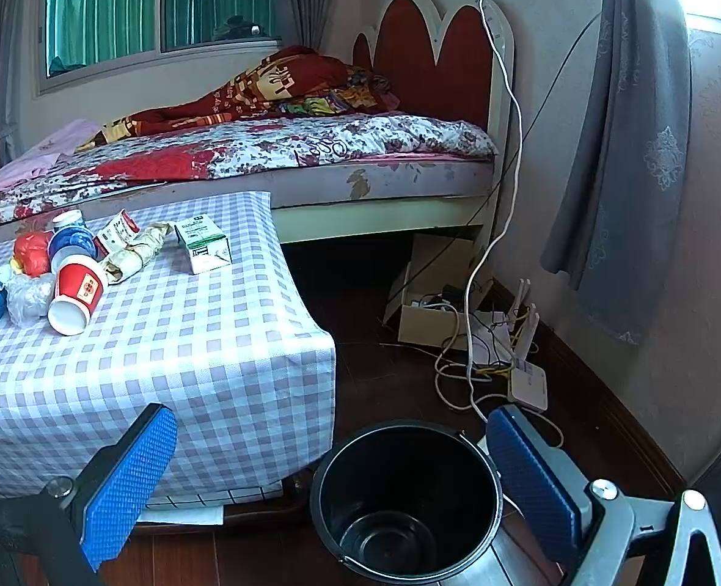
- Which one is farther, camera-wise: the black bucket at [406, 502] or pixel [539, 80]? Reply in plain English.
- Pixel [539, 80] is more distant.
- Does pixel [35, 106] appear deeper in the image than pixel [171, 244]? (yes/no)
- yes
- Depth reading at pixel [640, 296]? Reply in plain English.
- 20.7 inches from the camera.
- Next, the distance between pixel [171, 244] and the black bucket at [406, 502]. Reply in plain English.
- Roughly 23.1 inches.
